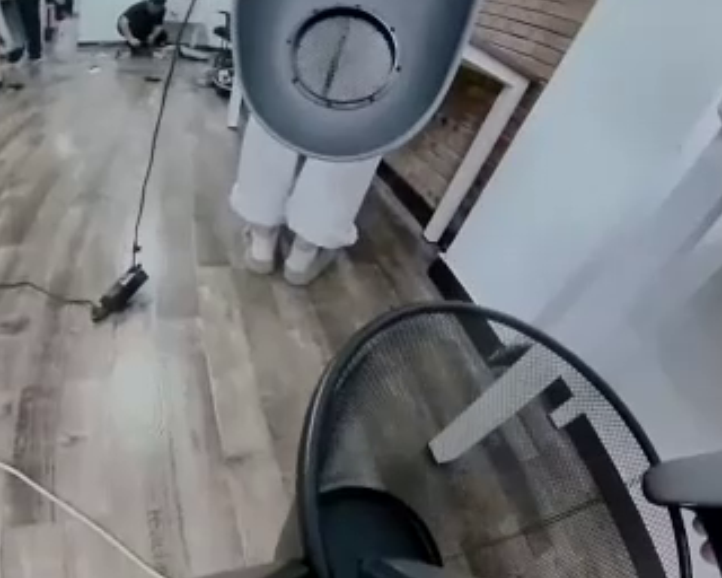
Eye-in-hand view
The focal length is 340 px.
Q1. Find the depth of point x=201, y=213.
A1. The camera is 110.5 cm from point x=201, y=213.

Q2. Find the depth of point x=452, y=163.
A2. The camera is 150.0 cm from point x=452, y=163.

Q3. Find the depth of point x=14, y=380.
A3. The camera is 46.1 cm from point x=14, y=380.

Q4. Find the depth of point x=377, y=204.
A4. The camera is 165.9 cm from point x=377, y=204.

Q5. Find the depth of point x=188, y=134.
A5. The camera is 169.0 cm from point x=188, y=134.

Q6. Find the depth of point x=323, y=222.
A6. The camera is 84.7 cm from point x=323, y=222.

